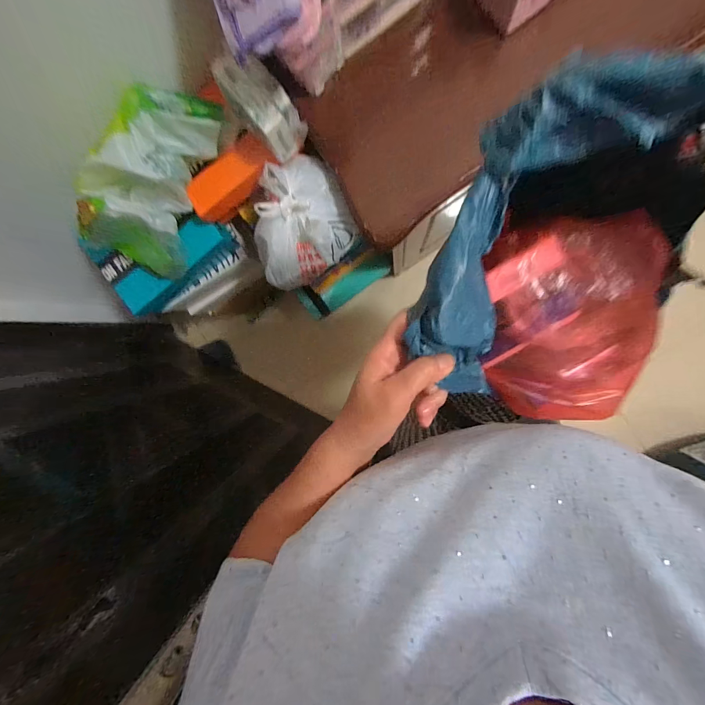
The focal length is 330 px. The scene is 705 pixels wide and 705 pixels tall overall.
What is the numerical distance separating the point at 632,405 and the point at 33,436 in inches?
39.25

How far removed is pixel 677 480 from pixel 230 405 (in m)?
1.12

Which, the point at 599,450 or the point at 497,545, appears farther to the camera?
the point at 599,450

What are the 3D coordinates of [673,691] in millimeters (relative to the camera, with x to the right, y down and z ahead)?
(123, 130, 127)

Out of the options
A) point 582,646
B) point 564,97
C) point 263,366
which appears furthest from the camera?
point 263,366

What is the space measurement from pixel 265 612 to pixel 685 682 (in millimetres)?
200

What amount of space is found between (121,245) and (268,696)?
749 millimetres

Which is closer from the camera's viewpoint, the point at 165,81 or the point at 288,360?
the point at 165,81

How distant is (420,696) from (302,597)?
0.278 feet

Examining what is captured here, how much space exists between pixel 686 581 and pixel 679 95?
249 mm

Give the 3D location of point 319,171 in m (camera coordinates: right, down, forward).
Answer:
(-0.067, -0.364, 0.666)

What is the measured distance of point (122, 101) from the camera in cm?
52.6

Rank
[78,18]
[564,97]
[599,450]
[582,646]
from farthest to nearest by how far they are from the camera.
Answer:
[78,18], [599,450], [564,97], [582,646]

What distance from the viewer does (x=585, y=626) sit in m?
0.15

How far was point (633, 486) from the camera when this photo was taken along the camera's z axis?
0.658 ft

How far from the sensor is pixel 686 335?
1.244 feet

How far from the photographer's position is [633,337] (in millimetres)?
285

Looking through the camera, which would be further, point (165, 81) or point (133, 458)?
point (133, 458)

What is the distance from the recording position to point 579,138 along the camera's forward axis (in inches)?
7.97

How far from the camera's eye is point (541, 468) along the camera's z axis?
225mm

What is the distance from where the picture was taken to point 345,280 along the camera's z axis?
1.08 meters

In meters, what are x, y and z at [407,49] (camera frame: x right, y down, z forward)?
(0.102, -0.565, 0.618)

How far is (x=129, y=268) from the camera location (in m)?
0.77
